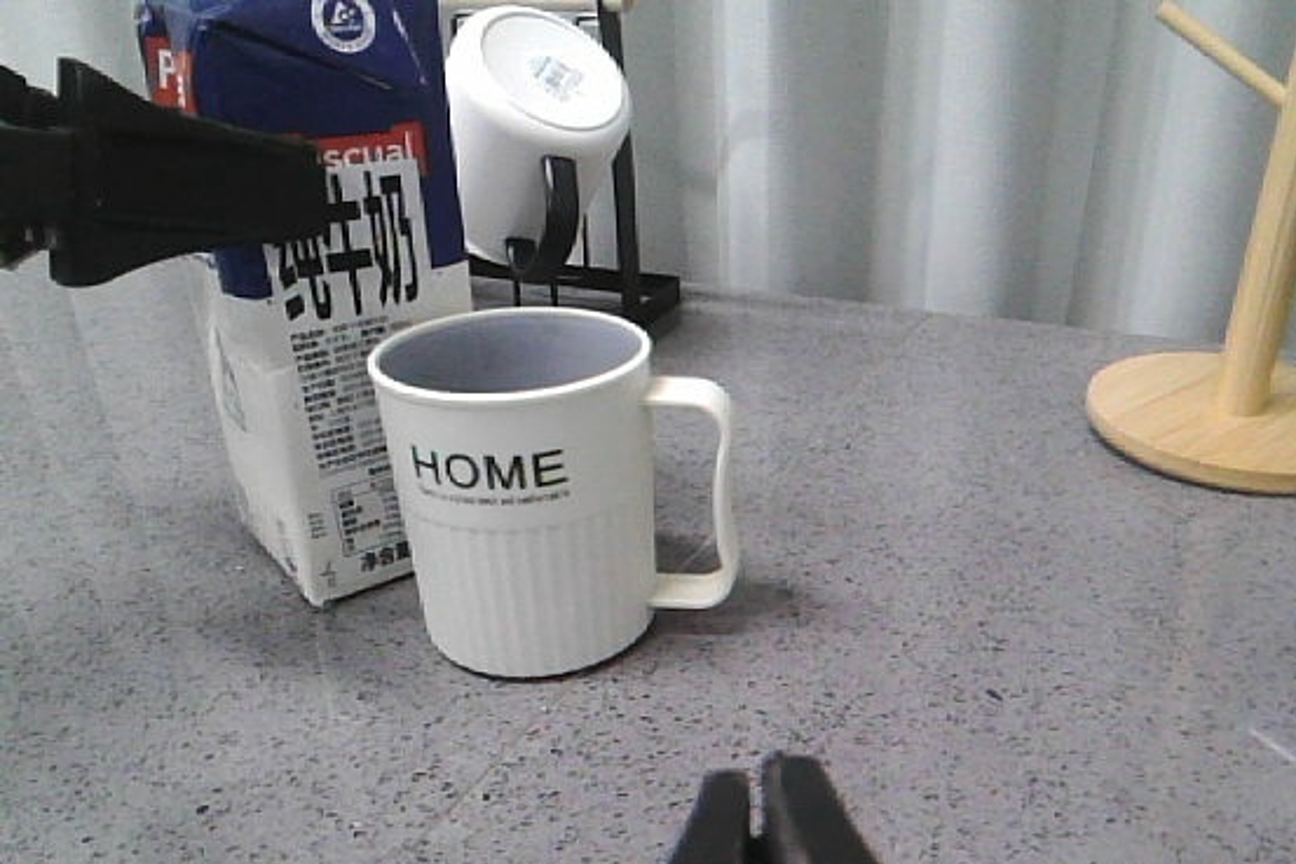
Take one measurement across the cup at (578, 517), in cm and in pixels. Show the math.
Real span: about 11.7 cm
Endpoints: (532, 307), (610, 659)
Span in pixels = sqrt((610 - 532)^2 + (659 - 307)^2) = 361 px
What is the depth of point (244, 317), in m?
0.35
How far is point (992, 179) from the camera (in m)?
0.68
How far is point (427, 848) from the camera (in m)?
0.30
